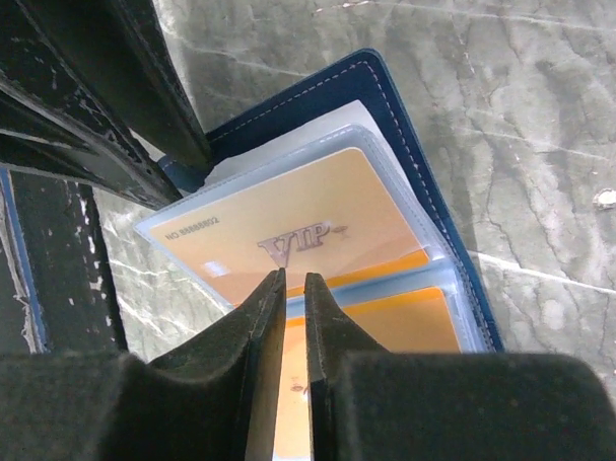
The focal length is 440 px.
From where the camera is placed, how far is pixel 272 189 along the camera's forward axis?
139 millimetres

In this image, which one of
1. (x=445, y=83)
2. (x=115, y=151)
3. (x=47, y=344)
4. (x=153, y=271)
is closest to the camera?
(x=115, y=151)

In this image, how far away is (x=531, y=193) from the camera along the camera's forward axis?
0.141m

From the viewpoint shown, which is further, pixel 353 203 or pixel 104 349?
pixel 104 349

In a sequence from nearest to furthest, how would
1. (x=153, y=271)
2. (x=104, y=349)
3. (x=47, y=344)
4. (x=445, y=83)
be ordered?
(x=445, y=83)
(x=153, y=271)
(x=104, y=349)
(x=47, y=344)

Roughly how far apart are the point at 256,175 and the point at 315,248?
0.106 ft

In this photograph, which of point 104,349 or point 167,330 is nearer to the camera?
point 167,330

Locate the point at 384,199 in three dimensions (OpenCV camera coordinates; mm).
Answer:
(23, -10, 133)

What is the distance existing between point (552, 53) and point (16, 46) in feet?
0.464

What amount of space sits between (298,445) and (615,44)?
17.0 cm

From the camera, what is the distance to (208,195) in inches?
5.78

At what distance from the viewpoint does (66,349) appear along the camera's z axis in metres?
0.262

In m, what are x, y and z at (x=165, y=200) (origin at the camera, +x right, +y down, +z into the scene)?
(-0.047, -0.010, 0.144)

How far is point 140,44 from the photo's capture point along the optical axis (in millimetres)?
121

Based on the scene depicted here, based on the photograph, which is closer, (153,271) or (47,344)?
(153,271)

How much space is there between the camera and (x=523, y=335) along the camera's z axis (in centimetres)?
15.0

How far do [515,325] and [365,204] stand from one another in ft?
0.226

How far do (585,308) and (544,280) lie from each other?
15mm

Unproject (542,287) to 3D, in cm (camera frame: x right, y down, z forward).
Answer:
(7.8, 1.9, 14.5)

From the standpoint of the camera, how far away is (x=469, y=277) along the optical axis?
0.499 ft

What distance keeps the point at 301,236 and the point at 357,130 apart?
4.3 centimetres

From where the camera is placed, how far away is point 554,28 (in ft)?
0.427

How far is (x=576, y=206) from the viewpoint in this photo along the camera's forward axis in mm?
136
